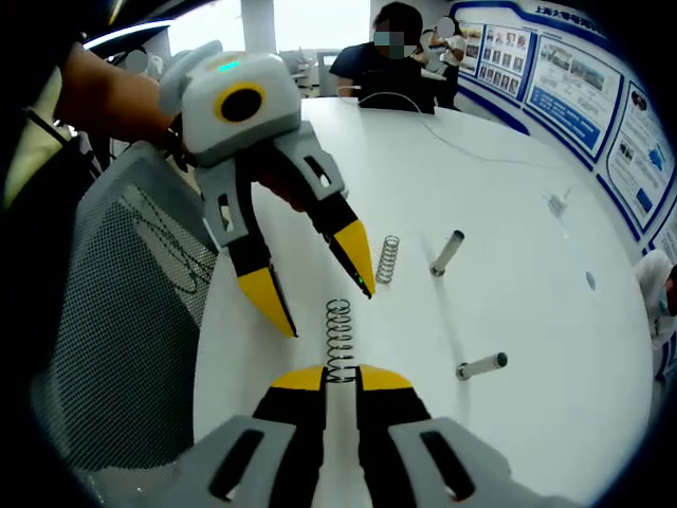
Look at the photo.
As the crow flies, the surface at [396, 134] to the surface at [221, 146] is 411 millimeters.
The surface at [282, 105] and the surface at [472, 218] sit about 277 millimeters from each other.
The camera sees the surface at [397, 257] at a depth of 230 millimeters.
